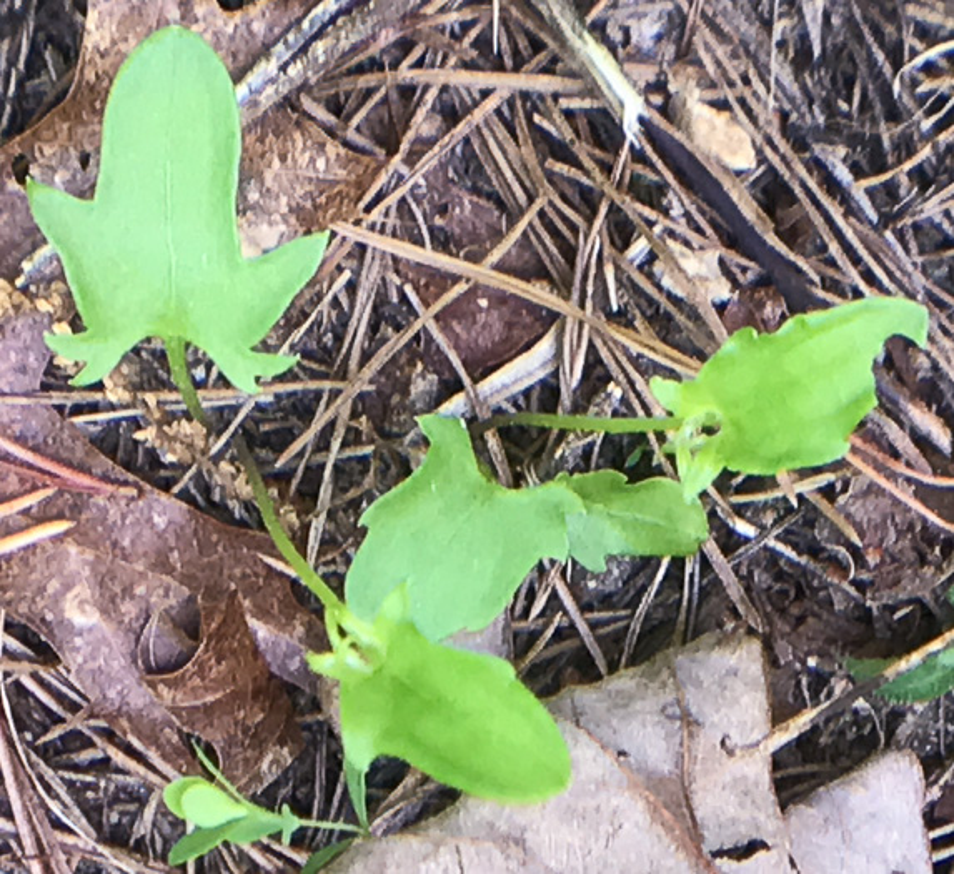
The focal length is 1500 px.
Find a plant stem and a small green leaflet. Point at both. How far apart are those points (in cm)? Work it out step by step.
Plant stem: pixel (255, 486), depth ≈ 17.8 cm
Small green leaflet: pixel (170, 223), depth ≈ 16.4 cm
Offset across the image ≈ 3.0 cm
Depth offset = 17.8 - 16.4 = 1.4 cm
Total distance = sqrt(offset across the image^2 + depth offset^2) = sqrt(3.0^2 + 1.4^2) = 3.3 cm
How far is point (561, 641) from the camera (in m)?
0.19
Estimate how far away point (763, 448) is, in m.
0.16
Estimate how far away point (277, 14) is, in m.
0.18
